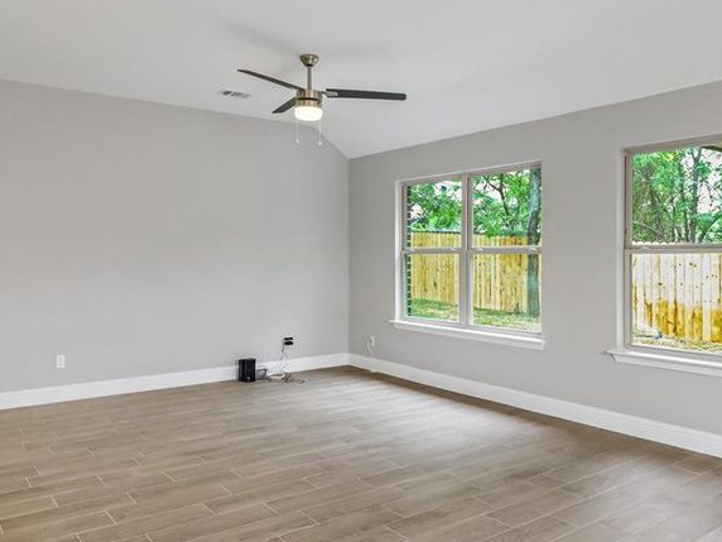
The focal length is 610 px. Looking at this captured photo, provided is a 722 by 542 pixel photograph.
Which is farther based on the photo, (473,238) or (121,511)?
(473,238)

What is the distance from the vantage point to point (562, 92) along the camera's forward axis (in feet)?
15.8

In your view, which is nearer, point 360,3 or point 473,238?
point 360,3

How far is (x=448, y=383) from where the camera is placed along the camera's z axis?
6143mm

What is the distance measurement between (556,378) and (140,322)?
389cm

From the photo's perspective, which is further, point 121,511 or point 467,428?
point 467,428

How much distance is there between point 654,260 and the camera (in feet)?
15.3

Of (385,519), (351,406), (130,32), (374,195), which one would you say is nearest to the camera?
(385,519)

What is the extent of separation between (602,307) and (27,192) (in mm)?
4946

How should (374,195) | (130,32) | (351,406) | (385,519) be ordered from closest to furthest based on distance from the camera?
(385,519) → (130,32) → (351,406) → (374,195)

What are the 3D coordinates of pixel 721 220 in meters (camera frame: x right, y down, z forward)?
(2.47, -0.35, 4.27)

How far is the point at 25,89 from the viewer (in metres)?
5.27

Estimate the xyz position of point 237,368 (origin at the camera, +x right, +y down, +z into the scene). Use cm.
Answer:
(-132, 104, 650)

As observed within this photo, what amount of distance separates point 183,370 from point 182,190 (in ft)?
6.04

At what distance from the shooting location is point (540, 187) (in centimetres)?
533

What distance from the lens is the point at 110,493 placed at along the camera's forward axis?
11.2 ft

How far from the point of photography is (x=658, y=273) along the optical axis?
4.64 m

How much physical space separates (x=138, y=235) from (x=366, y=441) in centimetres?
309

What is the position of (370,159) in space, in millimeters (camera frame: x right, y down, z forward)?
(106, -1292, 7116)

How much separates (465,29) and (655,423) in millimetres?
3071

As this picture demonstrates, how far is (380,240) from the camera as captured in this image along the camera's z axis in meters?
7.02

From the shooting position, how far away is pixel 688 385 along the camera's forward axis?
4289 millimetres

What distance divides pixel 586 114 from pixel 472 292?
203cm
